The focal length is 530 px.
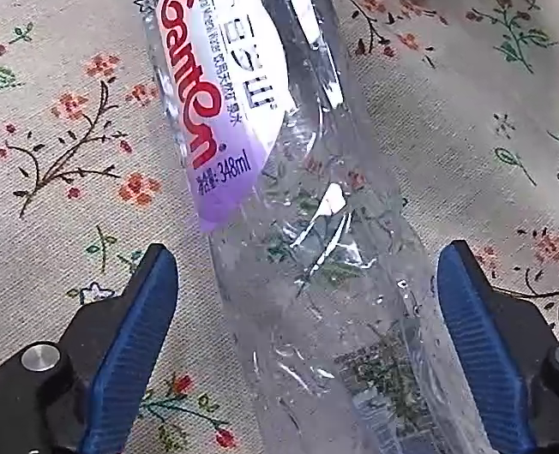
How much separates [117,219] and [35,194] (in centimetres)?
2.7

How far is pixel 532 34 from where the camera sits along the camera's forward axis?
0.193 metres

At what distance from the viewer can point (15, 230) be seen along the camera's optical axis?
141 mm

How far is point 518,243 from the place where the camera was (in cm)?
15.8

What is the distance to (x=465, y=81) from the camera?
17.7 cm

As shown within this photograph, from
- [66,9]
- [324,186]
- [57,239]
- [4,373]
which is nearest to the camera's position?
[4,373]

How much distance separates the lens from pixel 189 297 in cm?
14.4

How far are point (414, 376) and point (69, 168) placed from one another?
11.1cm

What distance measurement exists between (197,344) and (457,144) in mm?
100

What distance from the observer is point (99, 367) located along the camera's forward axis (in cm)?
8.1

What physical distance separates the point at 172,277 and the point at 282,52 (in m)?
0.056

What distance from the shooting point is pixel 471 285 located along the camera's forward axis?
99mm

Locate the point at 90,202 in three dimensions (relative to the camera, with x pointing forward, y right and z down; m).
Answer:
(0.147, -0.055, -0.006)

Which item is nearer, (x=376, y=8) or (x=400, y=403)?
(x=400, y=403)

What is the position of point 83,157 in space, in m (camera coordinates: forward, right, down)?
(0.150, -0.059, -0.019)

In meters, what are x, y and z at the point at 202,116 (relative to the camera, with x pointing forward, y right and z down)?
(0.114, -0.017, -0.024)

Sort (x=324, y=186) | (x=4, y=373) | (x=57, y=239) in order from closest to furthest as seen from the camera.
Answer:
(x=4, y=373), (x=324, y=186), (x=57, y=239)

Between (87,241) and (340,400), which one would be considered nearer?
(340,400)

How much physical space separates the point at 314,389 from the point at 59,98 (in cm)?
11.5

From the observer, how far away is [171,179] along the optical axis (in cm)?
15.3

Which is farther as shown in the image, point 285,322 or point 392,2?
point 392,2

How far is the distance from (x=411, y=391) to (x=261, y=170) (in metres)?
0.059

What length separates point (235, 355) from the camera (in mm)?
142
